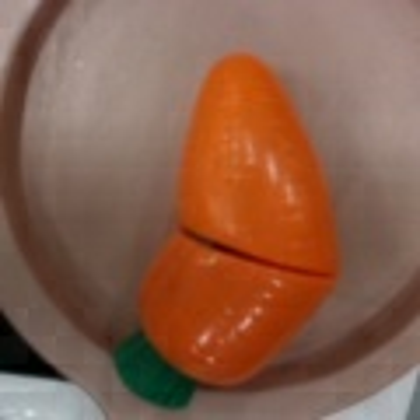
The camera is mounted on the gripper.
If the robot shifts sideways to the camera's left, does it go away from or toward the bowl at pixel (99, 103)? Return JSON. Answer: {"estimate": "toward"}
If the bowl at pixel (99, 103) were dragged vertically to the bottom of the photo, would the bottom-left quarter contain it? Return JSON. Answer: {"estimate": "yes"}
